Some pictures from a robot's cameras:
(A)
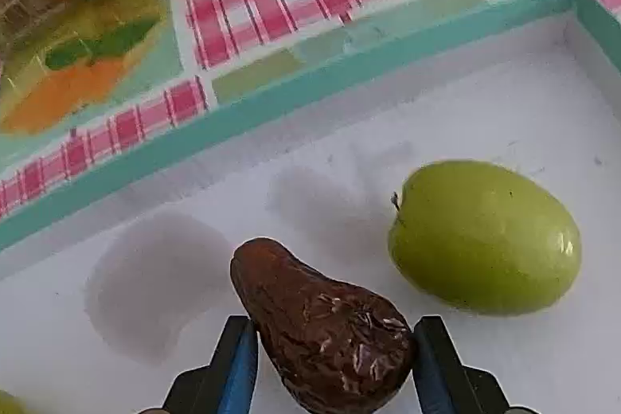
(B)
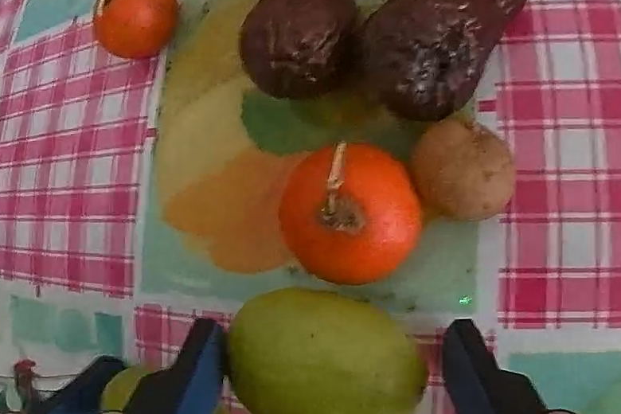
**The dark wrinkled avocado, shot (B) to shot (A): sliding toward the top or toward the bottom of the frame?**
Toward the bottom.

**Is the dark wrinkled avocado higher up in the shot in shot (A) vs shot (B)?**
No.

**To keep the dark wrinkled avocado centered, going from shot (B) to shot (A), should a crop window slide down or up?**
Down.

